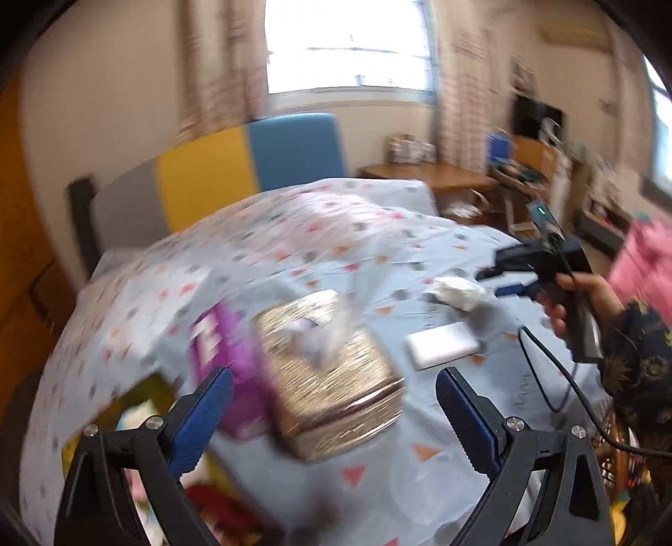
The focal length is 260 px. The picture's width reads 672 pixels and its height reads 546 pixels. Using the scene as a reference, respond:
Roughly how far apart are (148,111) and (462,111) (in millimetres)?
1632

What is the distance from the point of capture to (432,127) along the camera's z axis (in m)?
1.284

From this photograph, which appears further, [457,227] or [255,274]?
[457,227]

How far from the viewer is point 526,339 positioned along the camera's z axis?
0.334m

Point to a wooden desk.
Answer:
(424, 177)

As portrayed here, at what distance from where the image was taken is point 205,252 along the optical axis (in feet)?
2.258

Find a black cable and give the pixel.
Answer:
(575, 389)

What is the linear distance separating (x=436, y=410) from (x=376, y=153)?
137.9cm

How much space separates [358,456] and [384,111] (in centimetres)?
153.7

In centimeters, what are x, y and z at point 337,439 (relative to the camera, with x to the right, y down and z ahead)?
(0.4, 14.1, 22.0)

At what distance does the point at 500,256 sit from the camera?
0.266 meters

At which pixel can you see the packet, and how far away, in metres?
[456,290], 0.405 metres

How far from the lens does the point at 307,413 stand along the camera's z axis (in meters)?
0.199

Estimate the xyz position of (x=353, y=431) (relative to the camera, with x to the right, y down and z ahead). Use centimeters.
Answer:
(1.9, 13.3, 22.2)

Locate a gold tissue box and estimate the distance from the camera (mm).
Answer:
[332, 378], 223 mm

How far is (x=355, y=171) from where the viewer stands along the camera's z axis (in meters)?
1.301

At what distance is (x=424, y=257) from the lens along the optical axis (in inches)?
21.59

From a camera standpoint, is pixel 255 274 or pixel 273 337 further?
pixel 255 274

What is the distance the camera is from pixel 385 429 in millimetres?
259

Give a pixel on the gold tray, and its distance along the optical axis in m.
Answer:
(156, 389), 0.286 m

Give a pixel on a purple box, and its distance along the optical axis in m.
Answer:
(223, 357), 0.207 m

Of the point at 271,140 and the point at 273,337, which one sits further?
the point at 271,140

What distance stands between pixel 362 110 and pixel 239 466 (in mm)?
1511
